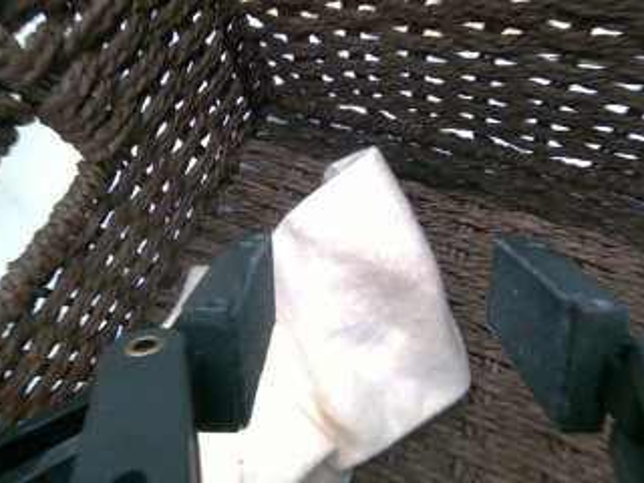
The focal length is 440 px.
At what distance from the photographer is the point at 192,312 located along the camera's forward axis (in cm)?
7.0

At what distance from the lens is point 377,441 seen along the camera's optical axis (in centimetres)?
13.0

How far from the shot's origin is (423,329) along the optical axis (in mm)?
133

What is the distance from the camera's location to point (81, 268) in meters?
0.14

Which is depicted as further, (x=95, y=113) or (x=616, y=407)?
(x=95, y=113)

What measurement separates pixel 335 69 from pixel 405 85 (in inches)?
1.21

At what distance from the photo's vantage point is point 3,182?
0.19 meters

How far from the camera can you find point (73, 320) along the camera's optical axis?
0.14 meters

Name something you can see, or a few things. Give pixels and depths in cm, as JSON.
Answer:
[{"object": "cloth", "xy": [365, 302], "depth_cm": 13.1}, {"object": "basket wall", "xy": [574, 91], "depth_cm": 14.2}]

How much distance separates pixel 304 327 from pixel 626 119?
5.06 inches

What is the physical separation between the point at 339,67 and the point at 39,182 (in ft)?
0.48

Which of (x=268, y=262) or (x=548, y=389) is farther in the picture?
(x=268, y=262)

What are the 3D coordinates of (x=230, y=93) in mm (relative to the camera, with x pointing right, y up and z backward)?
(-38, 62, -185)

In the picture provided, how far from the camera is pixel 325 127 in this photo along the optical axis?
8.31 inches

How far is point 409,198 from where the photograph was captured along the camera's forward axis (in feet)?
0.61

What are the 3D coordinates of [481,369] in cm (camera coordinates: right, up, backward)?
(5.7, -4.5, -15.1)

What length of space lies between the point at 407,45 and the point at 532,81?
45mm

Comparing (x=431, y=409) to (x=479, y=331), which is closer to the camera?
(x=431, y=409)
